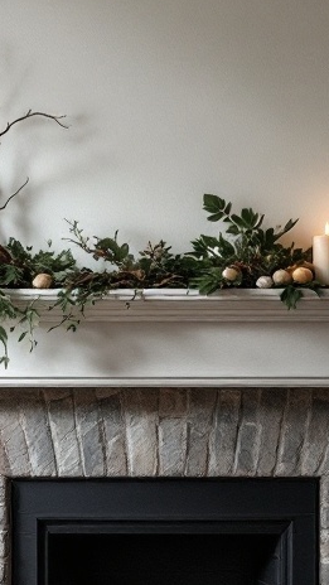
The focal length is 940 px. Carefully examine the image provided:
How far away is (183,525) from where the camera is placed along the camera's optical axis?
8.47ft

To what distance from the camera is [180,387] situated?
8.30ft

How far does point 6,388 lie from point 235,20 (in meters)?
1.17

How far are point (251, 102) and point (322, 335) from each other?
0.66 metres

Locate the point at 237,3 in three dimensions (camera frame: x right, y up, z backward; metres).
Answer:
(0.20, 0.78, -2.62)

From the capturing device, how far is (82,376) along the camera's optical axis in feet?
8.06

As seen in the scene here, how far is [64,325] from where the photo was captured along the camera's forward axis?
2450mm

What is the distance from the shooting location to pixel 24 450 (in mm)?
2533

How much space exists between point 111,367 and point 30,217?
0.47 meters

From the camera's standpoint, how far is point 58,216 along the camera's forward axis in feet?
8.40

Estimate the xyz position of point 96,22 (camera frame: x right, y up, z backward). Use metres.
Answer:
(-0.19, 0.73, -2.61)

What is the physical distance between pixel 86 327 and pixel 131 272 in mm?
190

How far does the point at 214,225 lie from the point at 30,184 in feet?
1.67

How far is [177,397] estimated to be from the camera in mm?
2542

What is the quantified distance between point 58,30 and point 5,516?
52.4 inches

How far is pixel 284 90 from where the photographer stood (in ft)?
8.56

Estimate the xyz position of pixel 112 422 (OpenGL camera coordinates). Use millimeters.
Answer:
(-140, -355, -2536)

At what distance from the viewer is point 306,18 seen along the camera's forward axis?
2.62 m
